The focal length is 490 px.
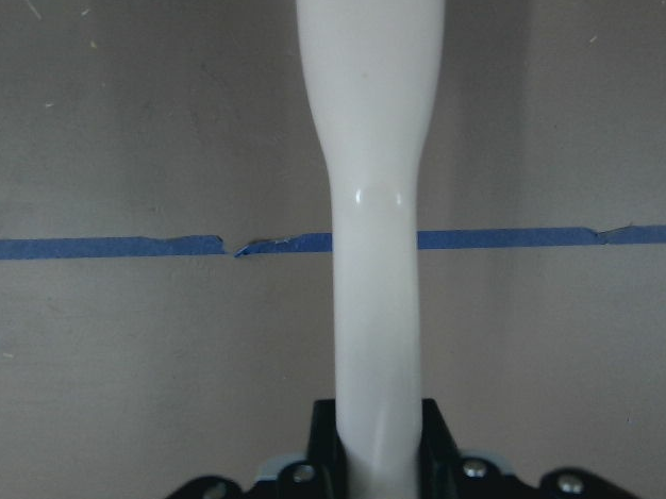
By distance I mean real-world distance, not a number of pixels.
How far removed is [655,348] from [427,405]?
0.200m

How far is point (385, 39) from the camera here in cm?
12.4

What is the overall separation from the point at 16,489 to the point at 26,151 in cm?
19.2

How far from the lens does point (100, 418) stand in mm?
267

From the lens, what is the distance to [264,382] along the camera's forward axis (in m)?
0.267

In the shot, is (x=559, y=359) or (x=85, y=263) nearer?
(x=85, y=263)

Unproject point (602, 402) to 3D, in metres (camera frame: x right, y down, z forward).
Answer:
(0.157, 0.089, 0.285)

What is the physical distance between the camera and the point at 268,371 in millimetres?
266

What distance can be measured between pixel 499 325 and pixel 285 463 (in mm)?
181

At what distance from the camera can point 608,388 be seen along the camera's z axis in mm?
282

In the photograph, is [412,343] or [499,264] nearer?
[412,343]

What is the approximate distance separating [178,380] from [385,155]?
191 mm

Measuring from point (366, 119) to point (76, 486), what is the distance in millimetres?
274

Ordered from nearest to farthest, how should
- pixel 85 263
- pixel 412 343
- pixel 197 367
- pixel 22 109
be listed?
1. pixel 412 343
2. pixel 22 109
3. pixel 85 263
4. pixel 197 367

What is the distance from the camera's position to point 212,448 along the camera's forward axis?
0.277 m

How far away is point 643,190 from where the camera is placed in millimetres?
249

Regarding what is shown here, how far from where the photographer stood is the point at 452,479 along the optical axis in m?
0.110

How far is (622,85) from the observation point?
0.765ft

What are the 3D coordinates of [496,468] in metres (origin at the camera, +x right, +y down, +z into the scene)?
(0.038, 0.050, 0.113)

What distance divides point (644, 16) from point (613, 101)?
3.9cm

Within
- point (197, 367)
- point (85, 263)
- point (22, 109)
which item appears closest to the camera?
point (22, 109)

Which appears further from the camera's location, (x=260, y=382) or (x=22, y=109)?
(x=260, y=382)

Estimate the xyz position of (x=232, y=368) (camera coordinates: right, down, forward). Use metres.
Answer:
(-0.054, 0.064, 0.264)
